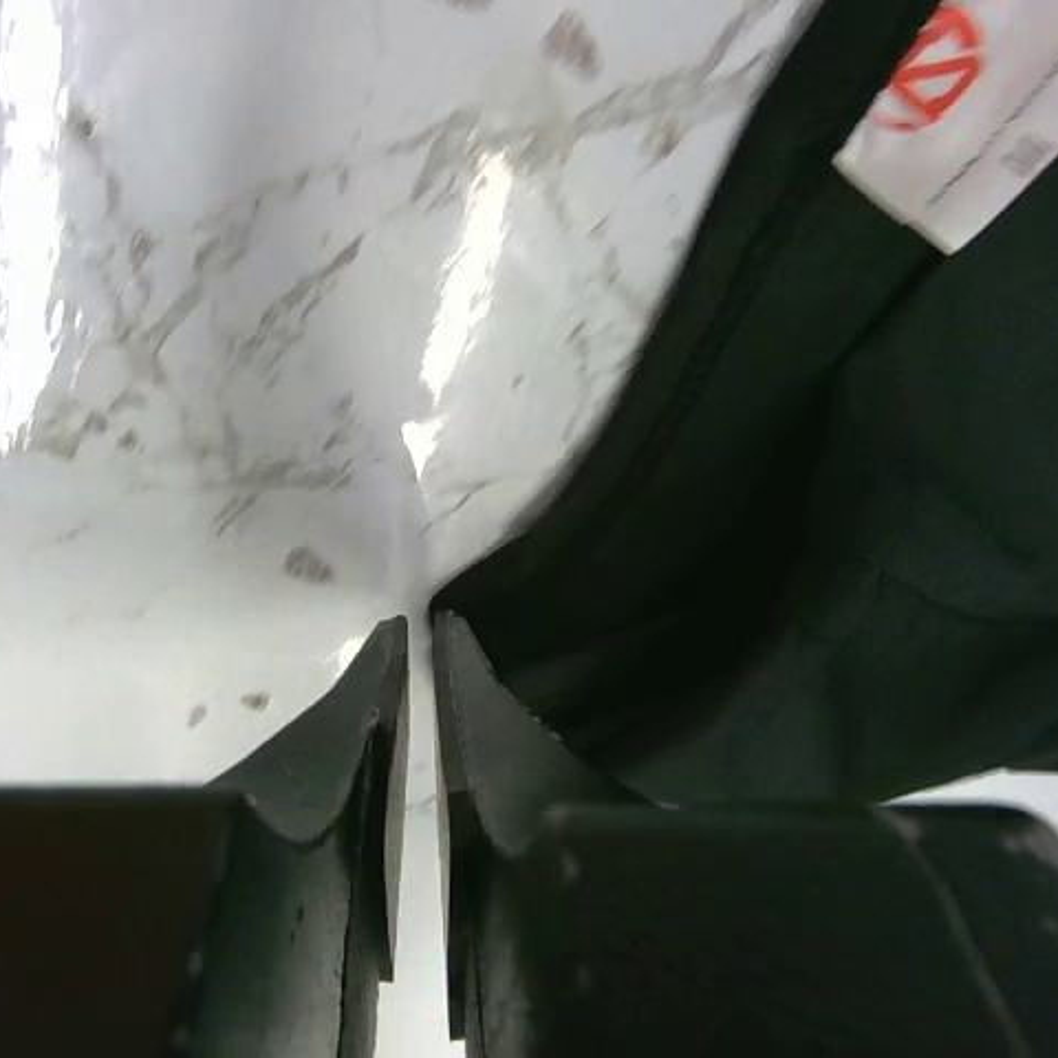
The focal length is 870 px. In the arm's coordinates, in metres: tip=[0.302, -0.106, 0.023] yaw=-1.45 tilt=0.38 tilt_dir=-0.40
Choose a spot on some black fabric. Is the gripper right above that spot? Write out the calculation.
Black fabric: at (823, 563)
Where the gripper would land: (403, 595)
Gap right in the image ≈ 0.082 m
Gap up in the image ≈ 0.001 m
Image right, in the arm's axes = (cos(yaw), sin(yaw)) = (cos(-1.45), sin(-1.45)) = (0.121, -0.993)
Image up, in the arm's axes = (-sin(yaw), cos(yaw)) = (0.993, 0.121)
Move = gap right × image right + gap up × image up = 0.082 × (0.121, -0.993) + 0.001 × (0.993, 0.121) = (0.011, -0.081) m
Goal = tip + move = (0.302, -0.106) + (0.011, -0.081) = (0.313, -0.187) m
Distance to move = √(0.011² + (-0.081)²) = 0.082 m
Lined up (within 0.02 m)? 0.082 ≥ 0.02, so no
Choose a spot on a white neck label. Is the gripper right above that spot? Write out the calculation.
White neck label: at (999, 82)
Where the gripper would land: (403, 595)
Gap right in the image ≈ 0.079 m
Gap up in the image ≈ 0.085 m
Image right, in the arm's axes = (cos(yaw), sin(yaw)) = (cos(-1.45), sin(-1.45)) = (0.121, -0.993)
Image up, in the arm's axes = (-sin(yaw), cos(yaw)) = (0.993, 0.121)
Move = gap right × image right + gap up × image up = 0.079 × (0.121, -0.993) + 0.085 × (0.993, 0.121) = (0.094, -0.068) m
Goal = tip + move = (0.302, -0.106) + (0.094, -0.068) = (0.396, -0.174) m
Distance to move = √(0.094² + (-0.068)²) = 0.116 m
Lined up (within 0.02 m)? 0.116 ≥ 0.02, so no
